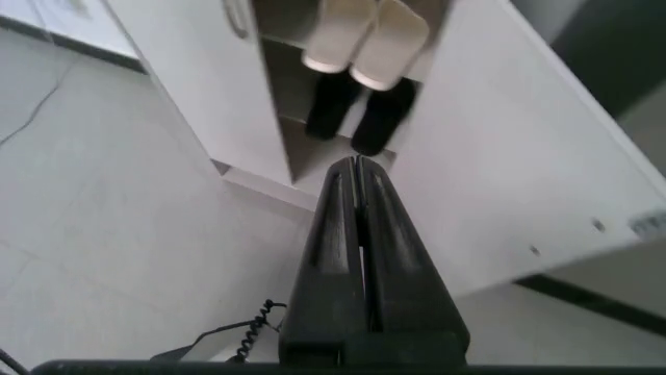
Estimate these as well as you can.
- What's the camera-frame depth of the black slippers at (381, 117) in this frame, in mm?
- 649 mm
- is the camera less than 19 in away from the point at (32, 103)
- No
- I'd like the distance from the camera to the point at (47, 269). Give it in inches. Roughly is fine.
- 38 in
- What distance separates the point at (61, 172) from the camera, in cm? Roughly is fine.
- 108 cm
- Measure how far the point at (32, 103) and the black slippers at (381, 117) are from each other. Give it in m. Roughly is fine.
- 1.26 m
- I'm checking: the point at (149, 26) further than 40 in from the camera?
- No
